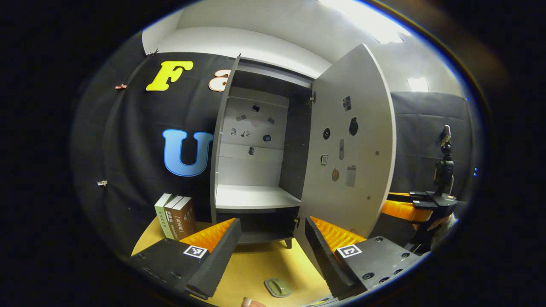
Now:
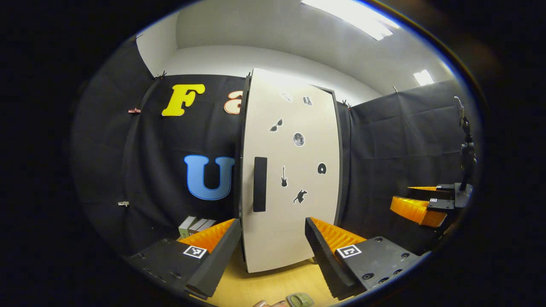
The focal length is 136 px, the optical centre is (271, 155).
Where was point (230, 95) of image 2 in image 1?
[217, 73]
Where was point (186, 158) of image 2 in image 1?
[164, 133]
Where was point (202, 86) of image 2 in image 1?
[190, 63]
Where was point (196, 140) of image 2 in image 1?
[176, 114]
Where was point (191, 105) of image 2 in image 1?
[176, 81]
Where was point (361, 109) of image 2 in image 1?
hidden
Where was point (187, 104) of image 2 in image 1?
[173, 79]
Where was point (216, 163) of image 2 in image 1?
[194, 138]
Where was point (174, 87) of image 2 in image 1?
[163, 63]
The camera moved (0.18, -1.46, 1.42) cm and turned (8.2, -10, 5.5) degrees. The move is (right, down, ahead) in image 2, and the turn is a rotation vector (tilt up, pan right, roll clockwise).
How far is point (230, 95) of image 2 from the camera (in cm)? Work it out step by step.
In image 1: (217, 73)
Lens distortion: too large to triangulate
Estimated depth ≈ 89.5 cm
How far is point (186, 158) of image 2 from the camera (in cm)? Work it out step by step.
In image 1: (164, 133)
Lens distortion: too large to triangulate
Estimated depth ≈ 72.9 cm
